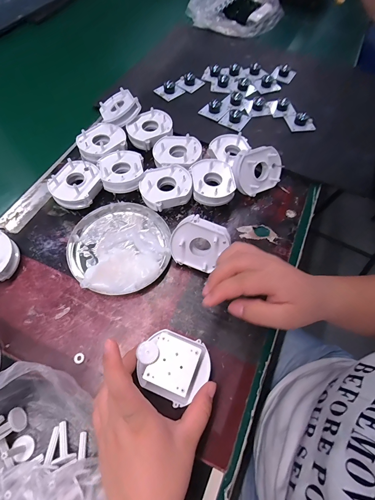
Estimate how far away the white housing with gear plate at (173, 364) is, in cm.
24.9
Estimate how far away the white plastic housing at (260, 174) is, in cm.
37.4
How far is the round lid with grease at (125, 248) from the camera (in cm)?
33.3
